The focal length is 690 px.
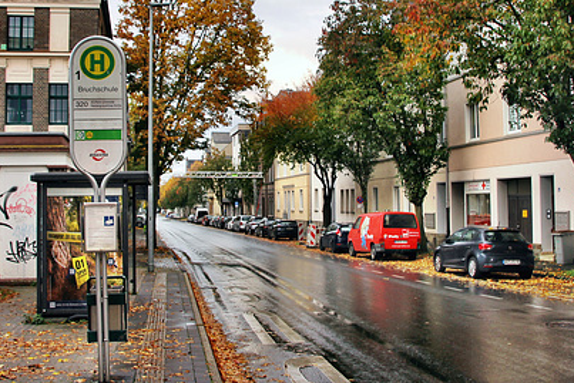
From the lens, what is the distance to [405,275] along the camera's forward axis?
68.9 feet

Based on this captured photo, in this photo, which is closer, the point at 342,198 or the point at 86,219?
the point at 86,219

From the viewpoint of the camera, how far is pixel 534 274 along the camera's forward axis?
20.4m

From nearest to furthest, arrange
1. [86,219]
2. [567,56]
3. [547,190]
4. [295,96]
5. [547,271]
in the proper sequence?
[86,219], [567,56], [547,271], [547,190], [295,96]

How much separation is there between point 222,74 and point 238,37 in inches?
70.9

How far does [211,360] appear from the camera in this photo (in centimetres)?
841

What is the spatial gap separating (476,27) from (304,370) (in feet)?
43.4

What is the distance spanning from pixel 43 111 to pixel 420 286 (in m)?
19.2

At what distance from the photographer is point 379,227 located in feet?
90.0

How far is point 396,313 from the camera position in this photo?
12538 mm

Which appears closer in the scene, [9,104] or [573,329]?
[573,329]

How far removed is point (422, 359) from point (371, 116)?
70.4ft

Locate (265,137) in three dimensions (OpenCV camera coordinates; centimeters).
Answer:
(-135, -344, 4321)

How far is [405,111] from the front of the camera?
27.9 meters

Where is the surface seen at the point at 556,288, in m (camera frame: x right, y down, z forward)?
(6.53, 2.34, 16.82)

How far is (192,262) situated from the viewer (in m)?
27.4

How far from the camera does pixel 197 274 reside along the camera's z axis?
2214 cm

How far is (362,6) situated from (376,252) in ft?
34.3

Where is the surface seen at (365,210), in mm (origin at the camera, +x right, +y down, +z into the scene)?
(4367, 1014, 38329)

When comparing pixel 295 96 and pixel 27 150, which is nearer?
pixel 27 150

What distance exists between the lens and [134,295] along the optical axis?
15364 millimetres

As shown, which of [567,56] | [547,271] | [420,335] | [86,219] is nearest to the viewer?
[86,219]

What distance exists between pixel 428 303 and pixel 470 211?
1794 cm
